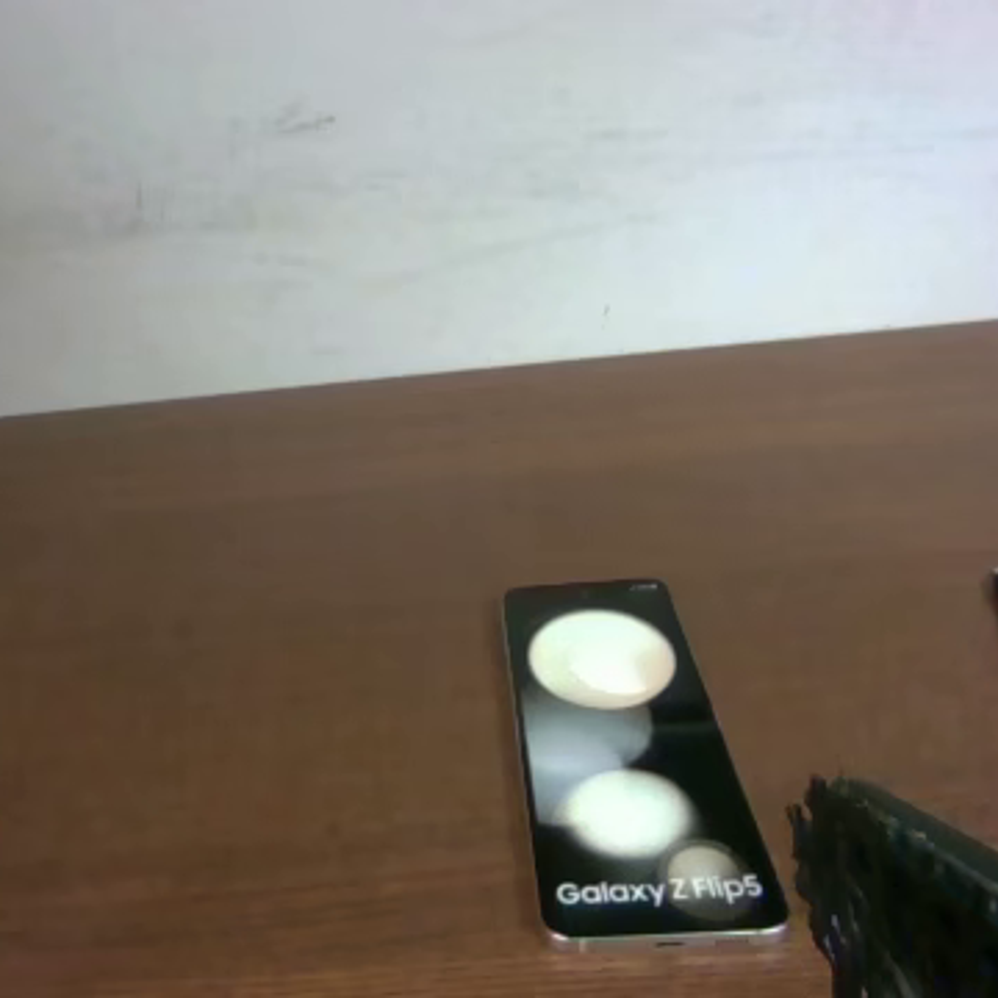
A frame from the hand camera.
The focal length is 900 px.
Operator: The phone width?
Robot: 7 centimetres
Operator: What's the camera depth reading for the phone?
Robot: 27 centimetres
